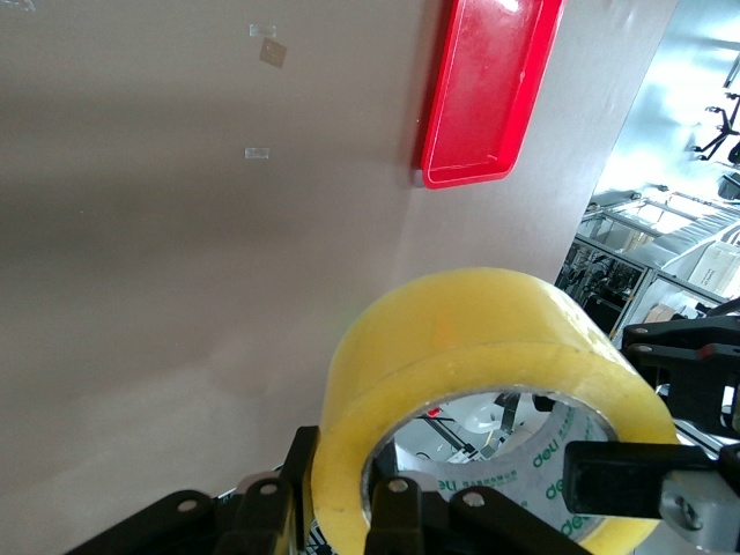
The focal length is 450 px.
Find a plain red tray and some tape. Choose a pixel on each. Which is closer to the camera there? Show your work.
Plain red tray: pixel (500, 39), depth ≈ 73.3 cm
Tape: pixel (476, 330), depth ≈ 11.6 cm
Compare the depths: 11.6 < 73.3
Closer: tape
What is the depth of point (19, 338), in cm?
46.6
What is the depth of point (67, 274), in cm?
46.9
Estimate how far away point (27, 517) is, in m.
0.577
